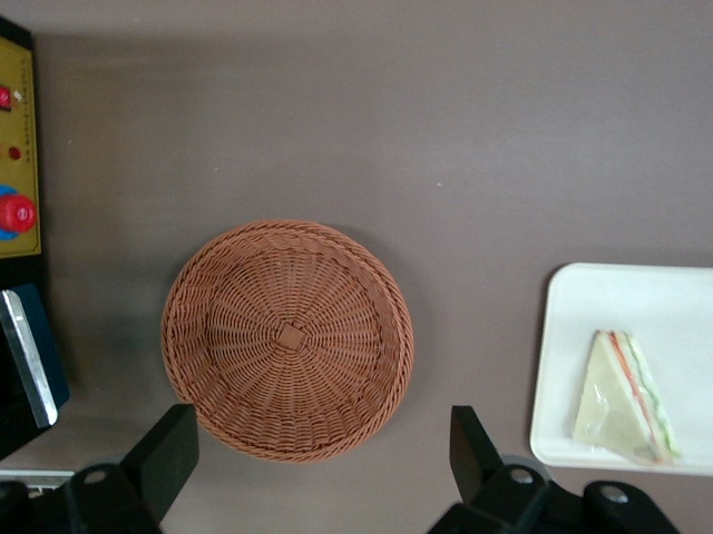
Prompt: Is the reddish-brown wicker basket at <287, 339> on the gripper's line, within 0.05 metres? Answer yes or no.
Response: no

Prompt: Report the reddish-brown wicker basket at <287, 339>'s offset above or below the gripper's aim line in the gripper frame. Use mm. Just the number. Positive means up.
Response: -92

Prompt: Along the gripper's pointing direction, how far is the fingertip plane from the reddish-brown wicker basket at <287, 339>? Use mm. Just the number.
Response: 362

